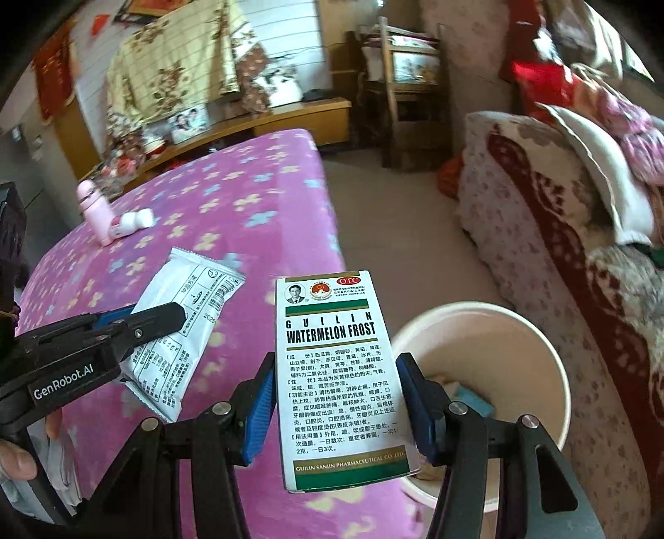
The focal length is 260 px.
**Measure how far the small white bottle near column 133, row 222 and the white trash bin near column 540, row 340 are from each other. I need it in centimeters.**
Around 72.4 centimeters.

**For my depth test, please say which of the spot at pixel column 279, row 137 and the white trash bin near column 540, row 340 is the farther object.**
The spot at pixel column 279, row 137, it's more distant.

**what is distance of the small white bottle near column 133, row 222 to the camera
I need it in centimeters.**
About 38.5 centimeters from the camera.

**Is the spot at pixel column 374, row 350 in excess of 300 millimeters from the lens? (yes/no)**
no

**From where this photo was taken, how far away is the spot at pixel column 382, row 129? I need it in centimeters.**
It's 119.3 centimeters away.

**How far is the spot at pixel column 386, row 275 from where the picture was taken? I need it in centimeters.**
84.9 centimeters from the camera.

